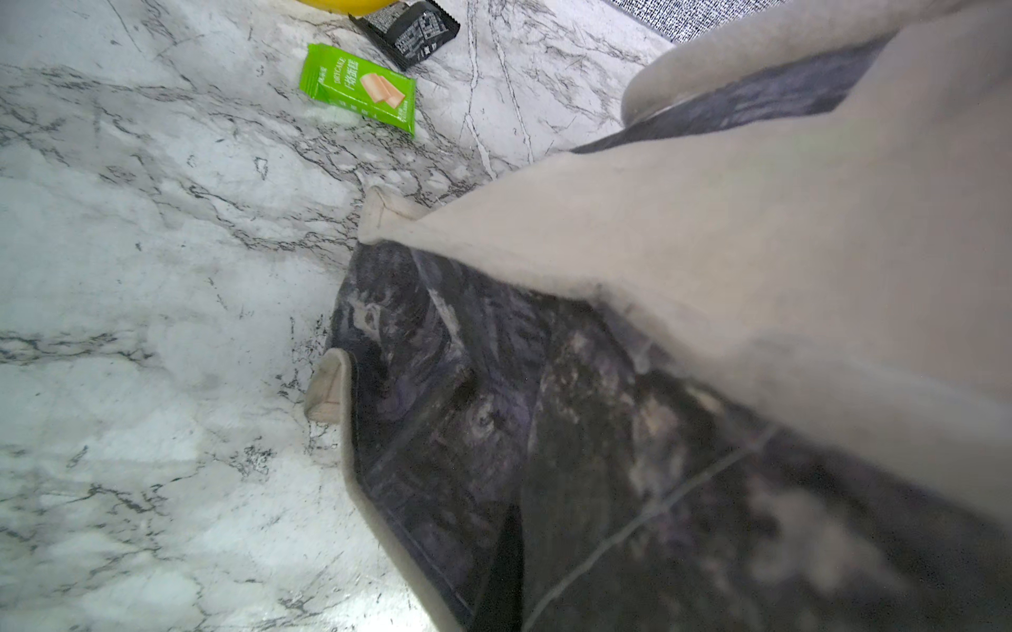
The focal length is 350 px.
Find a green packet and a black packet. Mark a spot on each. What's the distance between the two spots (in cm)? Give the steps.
Green packet: pixel (342, 80), depth ≈ 26.4 cm
Black packet: pixel (409, 29), depth ≈ 29.1 cm
Difference across the image ≈ 7.0 cm
Depth difference = 29.1 - 26.4 = 2.7 cm
Straight-line distance = sqrt(difference across the image^2 + depth difference^2) = sqrt(7.0^2 + 2.7^2) = 7.5 cm
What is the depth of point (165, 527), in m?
0.19
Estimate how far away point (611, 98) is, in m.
0.40
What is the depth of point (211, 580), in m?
0.19
